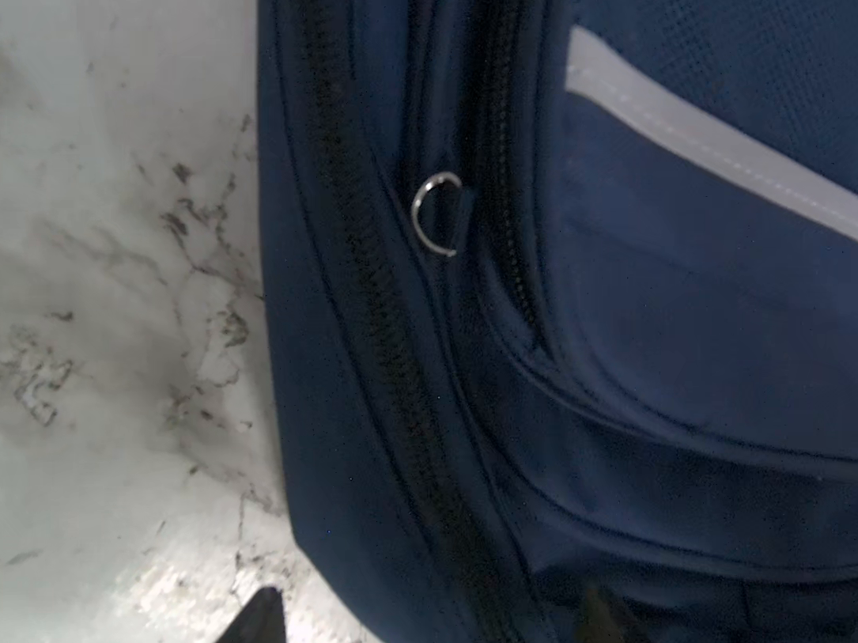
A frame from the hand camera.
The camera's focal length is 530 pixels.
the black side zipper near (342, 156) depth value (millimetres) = 103
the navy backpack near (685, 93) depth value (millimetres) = 119
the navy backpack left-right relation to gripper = right
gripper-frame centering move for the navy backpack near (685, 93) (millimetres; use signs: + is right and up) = [+60, +74]
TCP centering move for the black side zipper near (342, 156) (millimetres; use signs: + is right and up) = [-14, +66]
